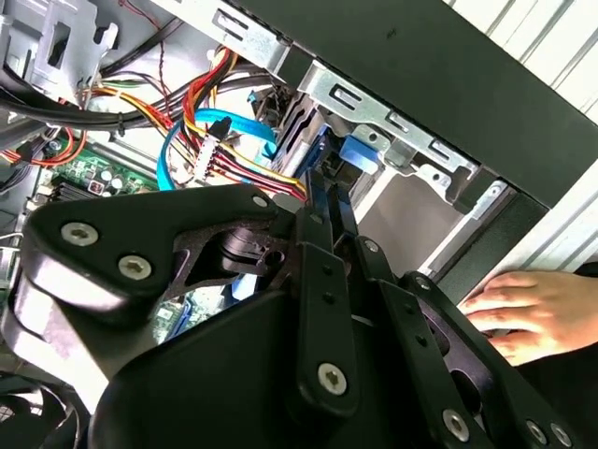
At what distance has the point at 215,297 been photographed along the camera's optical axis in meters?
0.374

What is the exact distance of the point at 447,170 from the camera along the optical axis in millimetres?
165

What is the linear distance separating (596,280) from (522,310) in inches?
4.12

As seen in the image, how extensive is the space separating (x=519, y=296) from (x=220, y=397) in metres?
0.401

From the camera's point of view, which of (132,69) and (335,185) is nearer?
(335,185)

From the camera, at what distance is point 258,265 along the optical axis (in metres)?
0.114

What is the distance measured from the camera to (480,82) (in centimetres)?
13.3

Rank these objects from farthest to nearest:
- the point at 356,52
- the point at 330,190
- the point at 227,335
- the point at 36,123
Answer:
the point at 36,123 → the point at 330,190 → the point at 356,52 → the point at 227,335

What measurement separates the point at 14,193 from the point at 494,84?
0.367 metres

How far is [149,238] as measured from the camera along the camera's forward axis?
7.7 centimetres

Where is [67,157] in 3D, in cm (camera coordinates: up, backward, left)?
(4.9, -27.8, 17.4)

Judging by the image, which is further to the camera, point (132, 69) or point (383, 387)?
point (132, 69)

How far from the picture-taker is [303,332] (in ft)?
0.232

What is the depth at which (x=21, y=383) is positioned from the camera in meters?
0.341

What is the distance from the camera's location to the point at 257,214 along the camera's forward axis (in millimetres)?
105

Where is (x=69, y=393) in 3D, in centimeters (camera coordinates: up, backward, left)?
(-16.5, -35.4, 22.1)

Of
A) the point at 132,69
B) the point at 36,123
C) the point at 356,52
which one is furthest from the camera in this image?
the point at 132,69

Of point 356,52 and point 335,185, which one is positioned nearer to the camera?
point 356,52

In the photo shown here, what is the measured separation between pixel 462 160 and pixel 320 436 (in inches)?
4.99

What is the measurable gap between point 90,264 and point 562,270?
47.5 centimetres

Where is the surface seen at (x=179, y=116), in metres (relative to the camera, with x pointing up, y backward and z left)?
(0.070, -0.243, 0.078)

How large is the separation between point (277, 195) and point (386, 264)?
44 millimetres

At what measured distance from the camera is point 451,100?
13.5 cm
